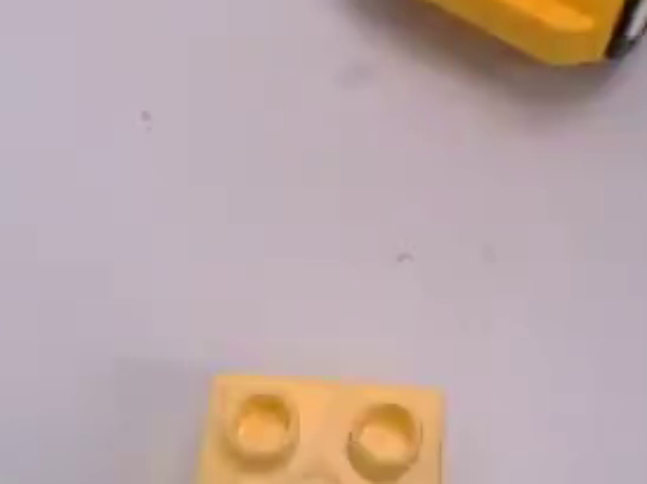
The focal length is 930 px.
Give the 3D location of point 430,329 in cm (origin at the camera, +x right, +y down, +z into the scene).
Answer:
(1.8, 1.4, 15.6)

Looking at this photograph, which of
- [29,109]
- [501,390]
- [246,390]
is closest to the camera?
[246,390]

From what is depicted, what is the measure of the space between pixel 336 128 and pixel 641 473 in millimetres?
81

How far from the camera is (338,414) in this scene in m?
0.128

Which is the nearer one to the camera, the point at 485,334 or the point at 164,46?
the point at 485,334

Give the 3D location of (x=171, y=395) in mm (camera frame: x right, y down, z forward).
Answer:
(-23, 23, 150)

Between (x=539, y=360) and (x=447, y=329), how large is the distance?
16 mm

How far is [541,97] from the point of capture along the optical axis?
0.180 metres

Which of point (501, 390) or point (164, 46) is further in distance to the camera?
point (164, 46)

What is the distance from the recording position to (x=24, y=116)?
6.84 inches

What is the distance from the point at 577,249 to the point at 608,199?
0.013 m

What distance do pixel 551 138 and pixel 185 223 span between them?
0.233ft

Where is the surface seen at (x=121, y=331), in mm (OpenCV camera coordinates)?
(-32, 14, 154)

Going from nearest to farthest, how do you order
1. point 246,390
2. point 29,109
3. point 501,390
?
point 246,390
point 501,390
point 29,109

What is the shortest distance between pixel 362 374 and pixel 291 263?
0.076 feet

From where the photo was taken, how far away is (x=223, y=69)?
18.1 cm

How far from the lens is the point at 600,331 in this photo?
0.156 metres

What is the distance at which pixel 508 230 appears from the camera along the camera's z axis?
16.6 centimetres

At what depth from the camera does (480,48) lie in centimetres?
18.6

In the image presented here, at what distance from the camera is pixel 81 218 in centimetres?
16.4

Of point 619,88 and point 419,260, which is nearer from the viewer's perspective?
point 419,260

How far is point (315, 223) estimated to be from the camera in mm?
165
